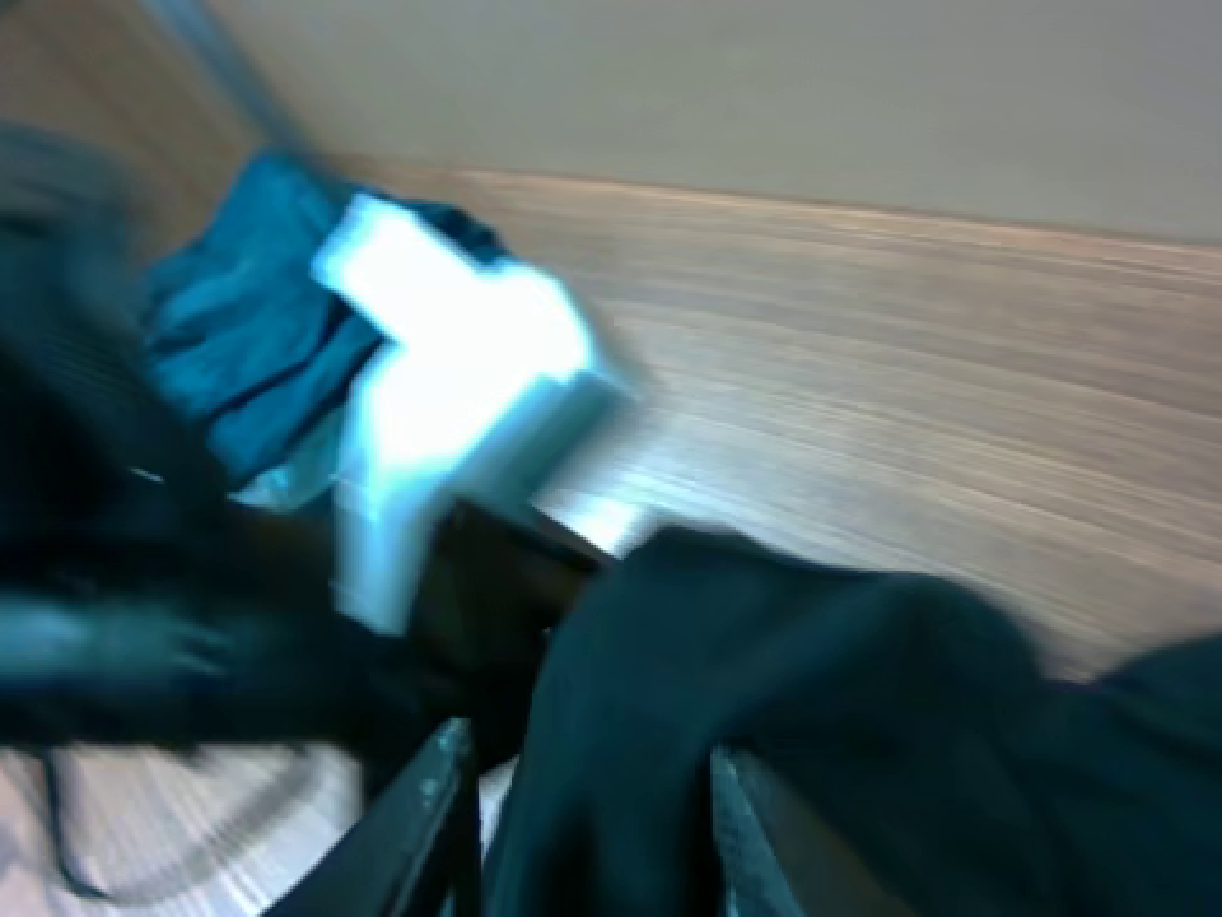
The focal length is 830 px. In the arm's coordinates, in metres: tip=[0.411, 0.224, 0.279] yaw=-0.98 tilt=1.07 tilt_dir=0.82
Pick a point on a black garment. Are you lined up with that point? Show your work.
Black garment: pixel (1200, 785)
Going straight down, the gripper lands: below the picture
Offset right in the picture: about 0.116 m
Offset up in the picture: about 0.044 m
Picture right, in the arm's axes = (cos(yaw), sin(yaw)) = (cos(-0.98), sin(-0.98)) = (0.557, -0.830)
Picture up, in the arm's axes = (-sin(yaw), cos(yaw)) = (0.830, 0.557)
Move = offset right * picture right + offset up * picture up = 0.116 * (0.557, -0.830) + 0.044 * (0.830, 0.557) = (0.101, -0.072) m
Target = tip + move = (0.411, 0.224) + (0.101, -0.072) = (0.512, 0.152) m
Length of the move = sqrt(0.101^2 + (-0.072)^2) = 0.124 m
Lined up (within 0.02 m)? 0.124 >= 0.02, so no
